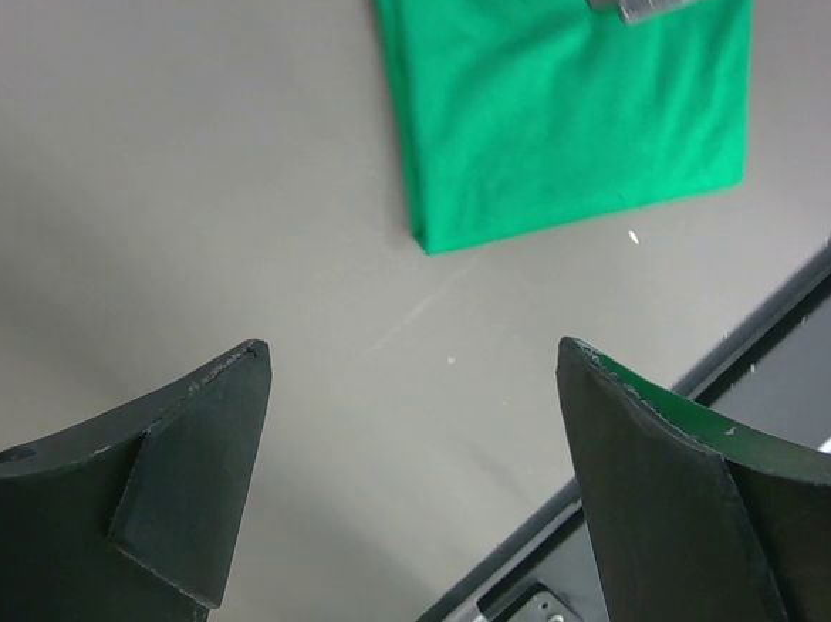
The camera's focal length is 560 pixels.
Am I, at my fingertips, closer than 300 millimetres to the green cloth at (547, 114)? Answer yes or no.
yes
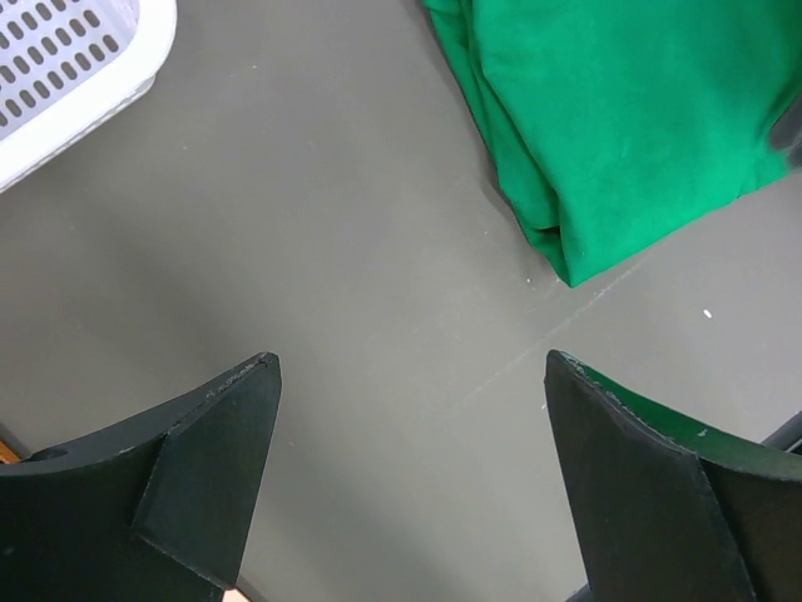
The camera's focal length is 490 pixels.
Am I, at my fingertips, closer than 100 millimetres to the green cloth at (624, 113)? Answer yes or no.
no
